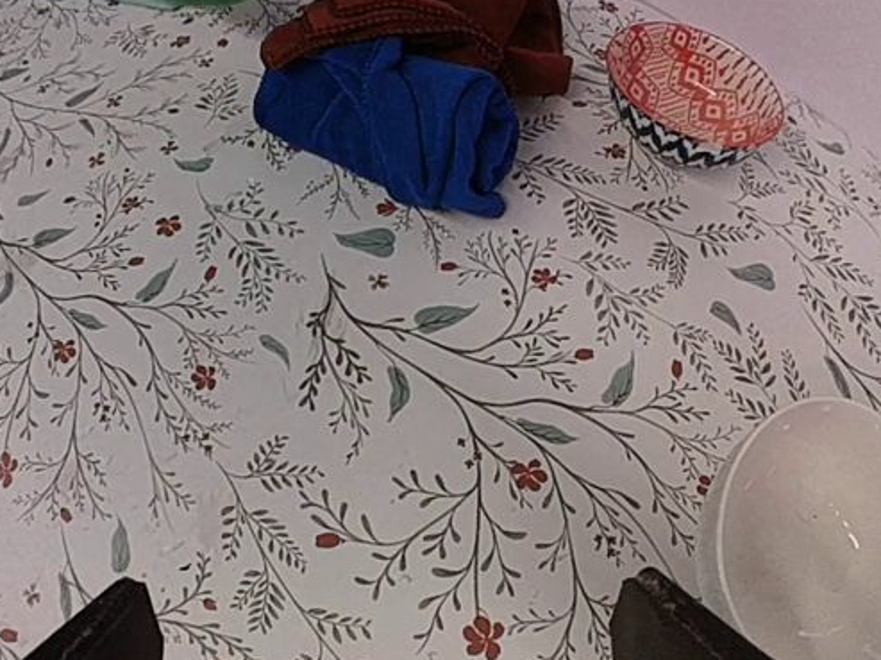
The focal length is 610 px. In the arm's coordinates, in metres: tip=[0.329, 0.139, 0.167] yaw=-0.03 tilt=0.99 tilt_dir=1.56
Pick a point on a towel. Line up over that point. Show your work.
Towel: pixel (424, 127)
Going straight down, the gripper lands at: (399, 628)
Gap right in the picture ≈ 0.021 m
Gap up in the picture ≈ 0.229 m
Picture right, in the arm's axes = (cos(yaw), sin(yaw)) = (cos(-0.03), sin(-0.03)) = (1.000, -0.030)
Picture up, in the arm's axes = (-sin(yaw), cos(yaw)) = (0.030, 1.000)
Move = gap right × picture right + gap up × picture up = 0.021 × (1.000, -0.030) + 0.229 × (0.030, 1.000) = (0.028, 0.228) m
Target = tip + move = (0.329, 0.139) + (0.028, 0.228) = (0.357, 0.367) m
Length of the move = √(0.028² + 0.228²) = 0.230 m
Already lined up (within 0.02 m)? 0.230 ≥ 0.02, so no
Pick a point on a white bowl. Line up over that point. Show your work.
White bowl: pixel (817, 533)
Going straight down, the gripper lands at: (399, 628)
Gap right in the picture ≈ 0.195 m
Gap up in the picture ≈ 0.015 m
Picture right, in the arm's axes = (cos(yaw), sin(yaw)) = (cos(-0.03), sin(-0.03)) = (1.000, -0.030)
Picture up, in the arm's axes = (-sin(yaw), cos(yaw)) = (0.030, 1.000)
Move = gap right × picture right + gap up × picture up = 0.195 × (1.000, -0.030) + 0.015 × (0.030, 1.000) = (0.195, 0.009) m
Target = tip + move = (0.329, 0.139) + (0.195, 0.009) = (0.524, 0.148) m
Length of the move = √(0.195² + 0.009²) = 0.195 m
Already lined up (within 0.02 m)? 0.195 ≥ 0.02, so no
